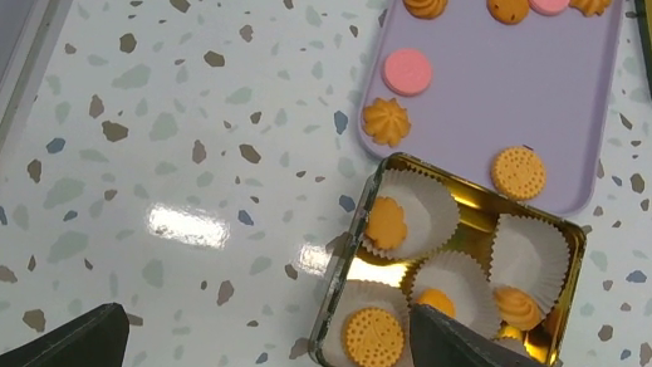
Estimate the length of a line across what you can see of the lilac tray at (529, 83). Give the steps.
Real size ≈ 22.1 cm
Edge pixels: (387, 17), (611, 82)
Apparent size = √((611 − 387)² + (82 − 17)²) = 233 px
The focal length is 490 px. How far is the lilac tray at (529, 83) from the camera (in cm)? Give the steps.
Depth = focal length × real size / apparent size = 490 × 22.1 / 233 = 46.5 cm
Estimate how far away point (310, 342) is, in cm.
38.0
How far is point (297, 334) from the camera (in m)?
0.39
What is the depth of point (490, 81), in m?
0.45
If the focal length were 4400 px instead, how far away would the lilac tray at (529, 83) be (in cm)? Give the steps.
Depth = focal length × real size / apparent size = 4400 × 22.1 / 233 = 417.3 cm
